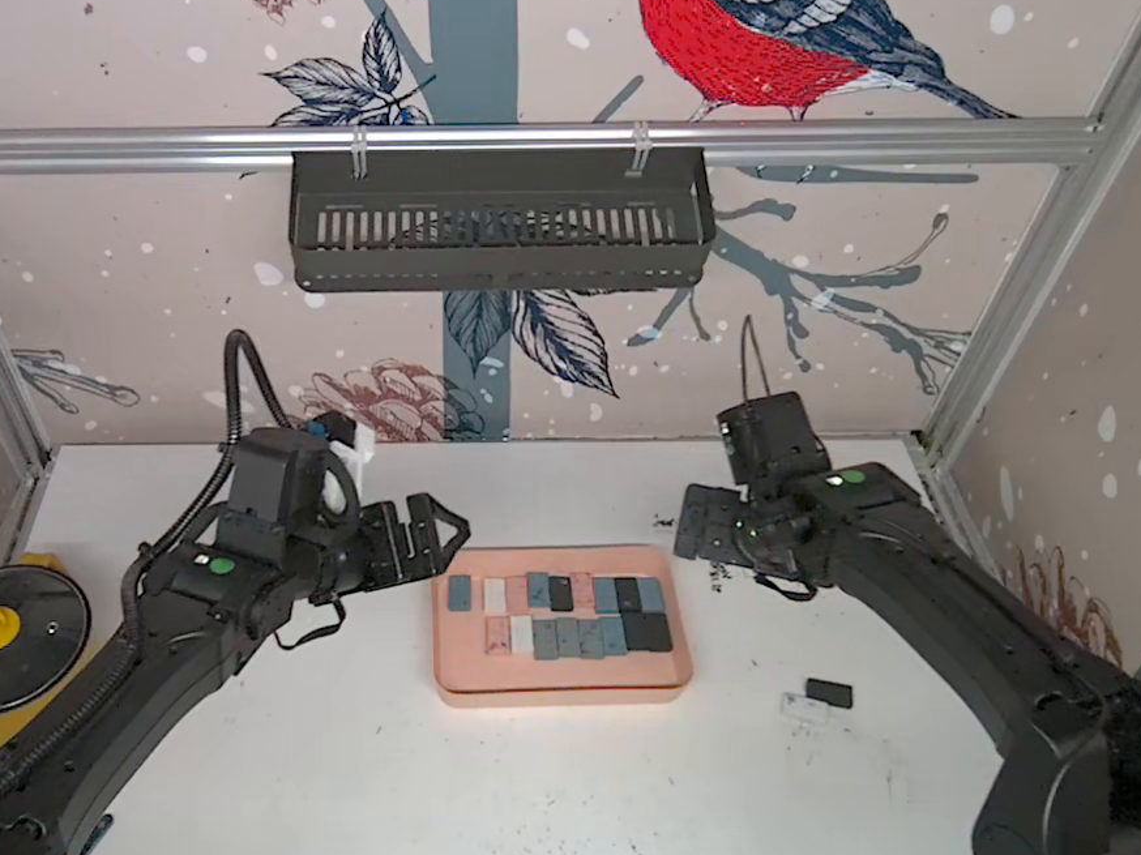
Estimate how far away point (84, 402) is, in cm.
122.4
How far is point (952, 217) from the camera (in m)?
1.031
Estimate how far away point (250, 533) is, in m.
0.648
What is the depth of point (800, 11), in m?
0.882
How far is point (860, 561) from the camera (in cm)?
61.2
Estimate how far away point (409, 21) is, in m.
0.886
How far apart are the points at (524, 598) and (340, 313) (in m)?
0.401
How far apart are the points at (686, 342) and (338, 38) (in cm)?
54.0
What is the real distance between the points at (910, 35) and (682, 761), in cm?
72.6
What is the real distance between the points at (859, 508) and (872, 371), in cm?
65.2
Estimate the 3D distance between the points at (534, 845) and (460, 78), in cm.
74.3
